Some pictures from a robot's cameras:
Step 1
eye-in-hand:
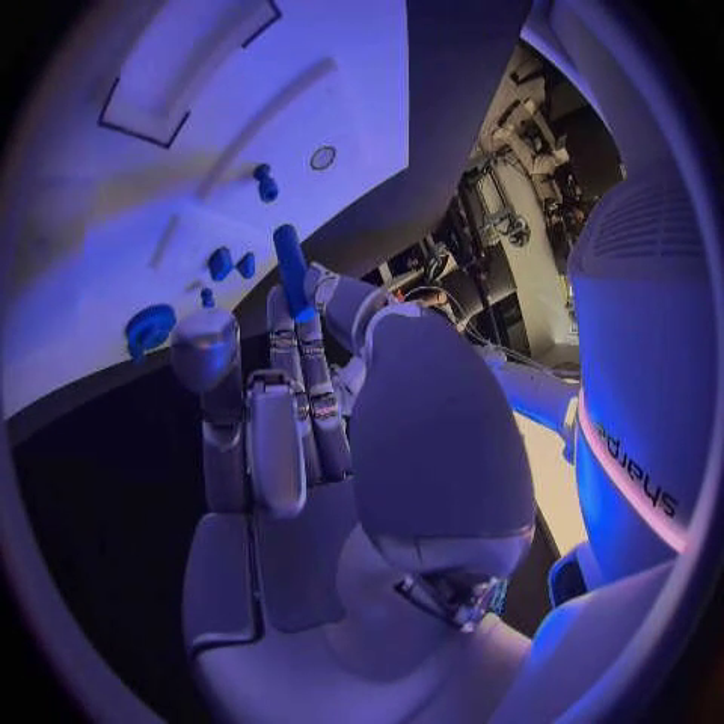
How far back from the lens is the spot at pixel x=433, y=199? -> 34.5 centimetres
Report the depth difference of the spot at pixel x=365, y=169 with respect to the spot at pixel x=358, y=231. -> -14.6 centimetres
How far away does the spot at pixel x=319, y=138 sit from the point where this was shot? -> 11.3 centimetres
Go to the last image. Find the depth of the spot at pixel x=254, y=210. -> 14.4 centimetres
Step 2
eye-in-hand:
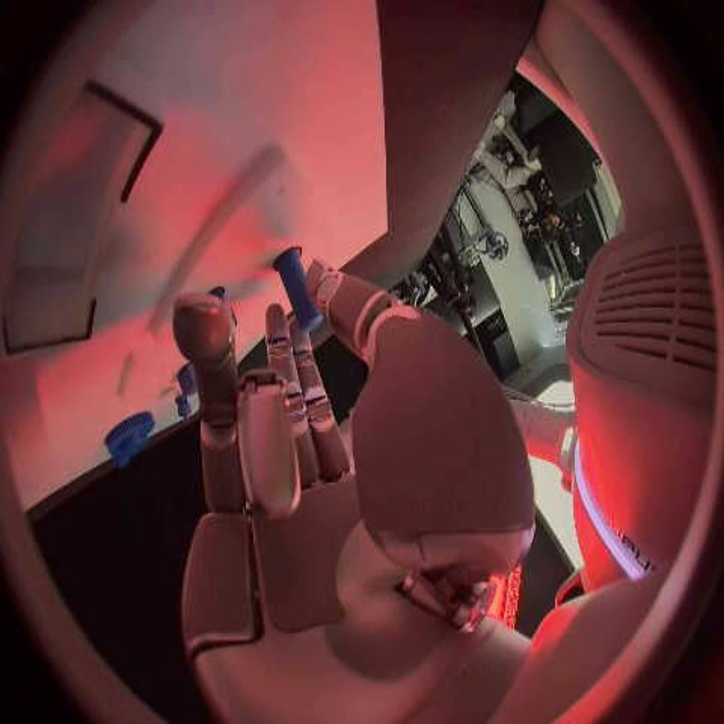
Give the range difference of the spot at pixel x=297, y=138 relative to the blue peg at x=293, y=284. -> -5.5 centimetres
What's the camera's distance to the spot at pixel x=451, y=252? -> 55.2 centimetres
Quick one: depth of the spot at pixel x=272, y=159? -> 6.4 centimetres
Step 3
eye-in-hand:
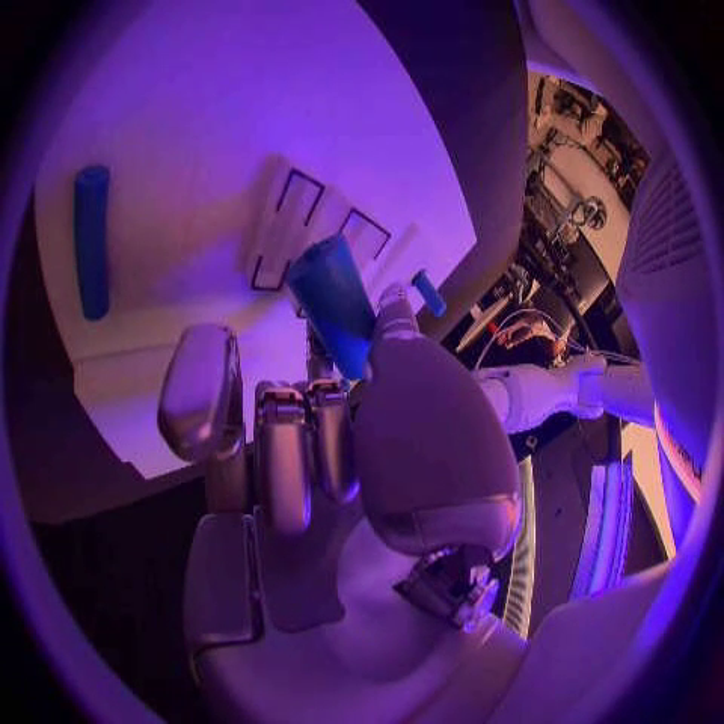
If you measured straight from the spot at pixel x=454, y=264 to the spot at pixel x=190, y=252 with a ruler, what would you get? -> 30.9 centimetres
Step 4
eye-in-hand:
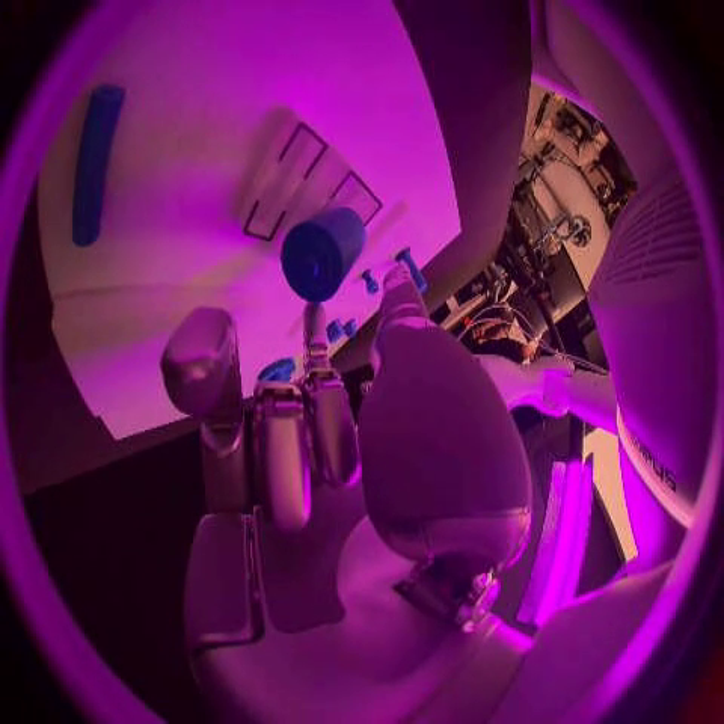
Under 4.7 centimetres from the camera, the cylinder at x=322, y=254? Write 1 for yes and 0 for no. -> 0
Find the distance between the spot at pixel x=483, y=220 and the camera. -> 28.0 centimetres
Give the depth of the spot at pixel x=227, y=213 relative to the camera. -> 8.8 centimetres
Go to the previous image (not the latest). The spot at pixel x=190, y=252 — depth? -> 7.5 centimetres
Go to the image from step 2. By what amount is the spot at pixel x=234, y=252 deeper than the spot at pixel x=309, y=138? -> 2.3 centimetres
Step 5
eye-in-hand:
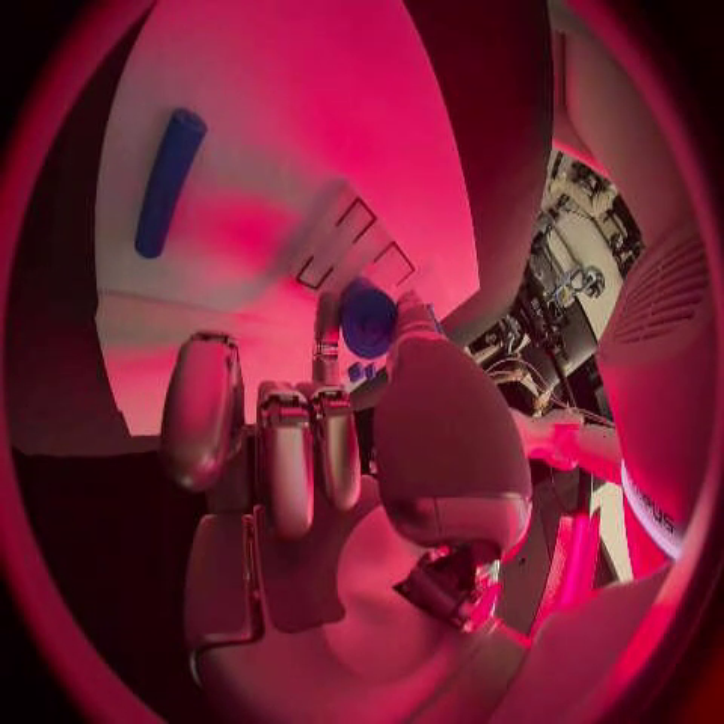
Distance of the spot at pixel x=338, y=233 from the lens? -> 10.8 centimetres
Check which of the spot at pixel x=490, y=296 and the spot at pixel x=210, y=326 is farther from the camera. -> the spot at pixel x=490, y=296
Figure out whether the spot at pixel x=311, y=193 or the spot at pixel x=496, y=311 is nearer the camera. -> the spot at pixel x=311, y=193
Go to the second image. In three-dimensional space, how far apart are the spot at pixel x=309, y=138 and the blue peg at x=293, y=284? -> 6.8 centimetres
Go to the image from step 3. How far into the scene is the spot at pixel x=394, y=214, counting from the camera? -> 13.9 centimetres
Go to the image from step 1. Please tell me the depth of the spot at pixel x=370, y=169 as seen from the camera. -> 18.3 centimetres
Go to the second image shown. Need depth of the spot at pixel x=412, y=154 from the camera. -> 11.5 centimetres
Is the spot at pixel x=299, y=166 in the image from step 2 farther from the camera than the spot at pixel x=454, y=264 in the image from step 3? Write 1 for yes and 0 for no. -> 0
